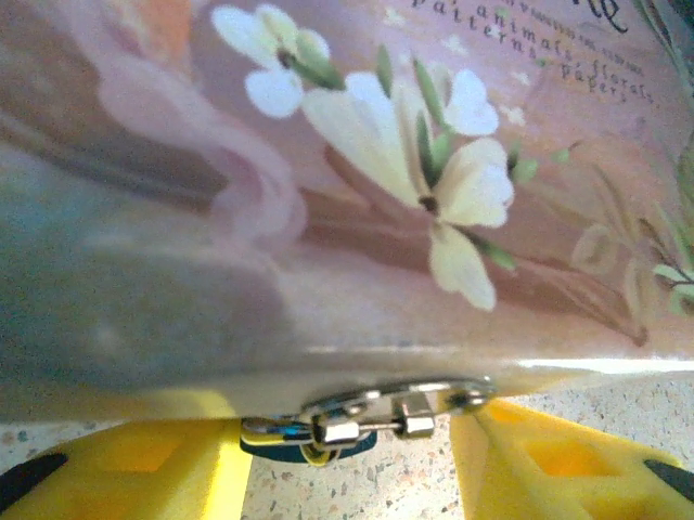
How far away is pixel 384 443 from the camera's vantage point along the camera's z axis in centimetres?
12.5

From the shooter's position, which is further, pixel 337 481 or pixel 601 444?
pixel 337 481

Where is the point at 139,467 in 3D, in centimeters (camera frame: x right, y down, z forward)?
(-3.4, 3.4, 6.9)

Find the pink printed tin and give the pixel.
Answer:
(358, 195)

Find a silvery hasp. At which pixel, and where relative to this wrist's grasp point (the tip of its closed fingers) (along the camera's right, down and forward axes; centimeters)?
[403, 407], offset (0.7, -1.2, -3.1)

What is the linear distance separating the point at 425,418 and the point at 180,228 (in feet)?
0.154

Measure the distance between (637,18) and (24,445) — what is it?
6.32 inches

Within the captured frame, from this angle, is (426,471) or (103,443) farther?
(426,471)

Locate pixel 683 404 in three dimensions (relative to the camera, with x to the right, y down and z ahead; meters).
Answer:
(0.172, 0.074, 0.213)

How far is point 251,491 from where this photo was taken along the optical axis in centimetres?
10.3

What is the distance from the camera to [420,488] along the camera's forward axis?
4.96 inches

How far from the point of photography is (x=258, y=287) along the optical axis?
0.046 m

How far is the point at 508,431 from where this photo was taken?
0.071 metres

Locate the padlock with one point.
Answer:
[312,440]

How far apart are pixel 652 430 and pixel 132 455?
22.0 cm

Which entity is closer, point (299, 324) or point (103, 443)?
point (299, 324)

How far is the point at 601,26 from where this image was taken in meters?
0.084

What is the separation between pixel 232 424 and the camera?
78 millimetres

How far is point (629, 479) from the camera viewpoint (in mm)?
58
